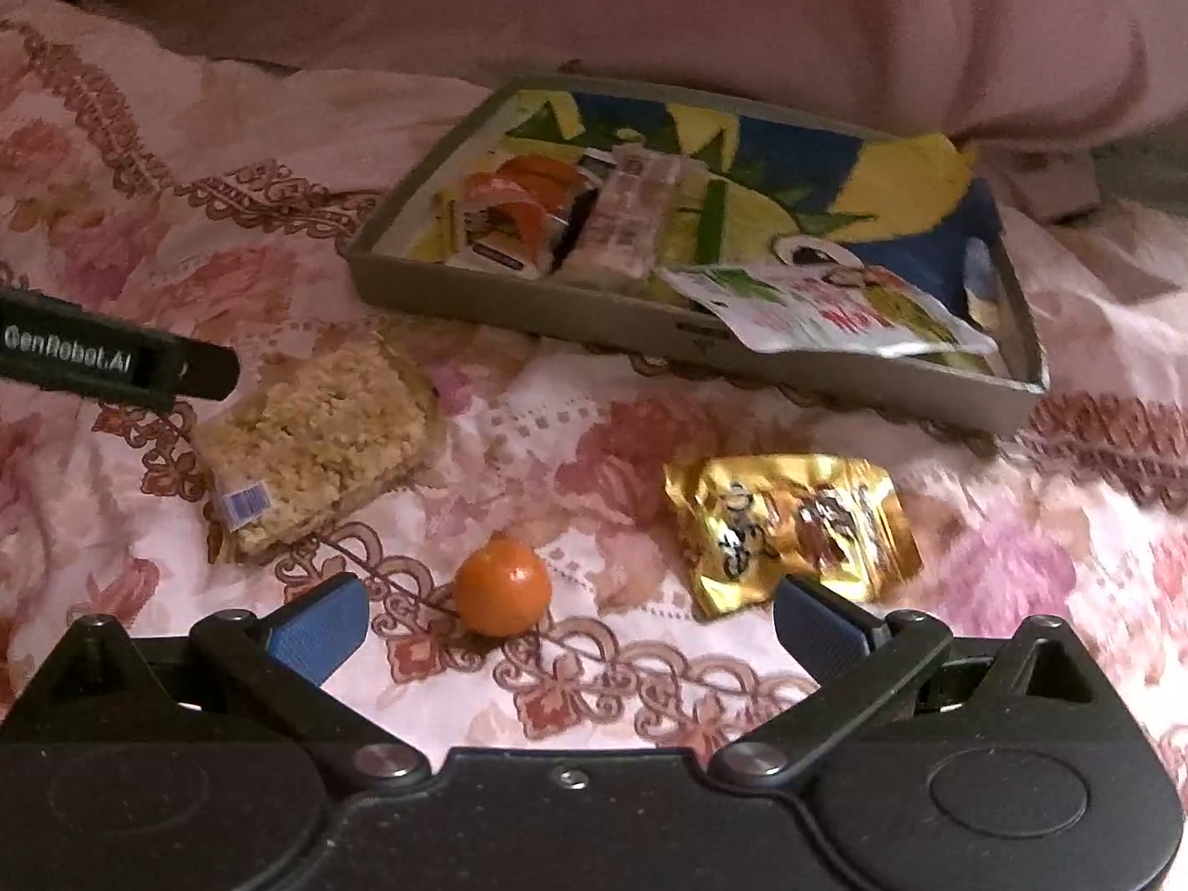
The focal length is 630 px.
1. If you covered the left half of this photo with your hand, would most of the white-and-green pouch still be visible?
yes
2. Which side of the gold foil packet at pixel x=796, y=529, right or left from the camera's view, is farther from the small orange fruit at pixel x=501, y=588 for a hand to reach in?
right
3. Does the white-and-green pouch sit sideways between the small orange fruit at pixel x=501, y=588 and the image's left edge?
no
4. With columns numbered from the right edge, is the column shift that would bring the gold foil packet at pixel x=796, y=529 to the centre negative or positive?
positive
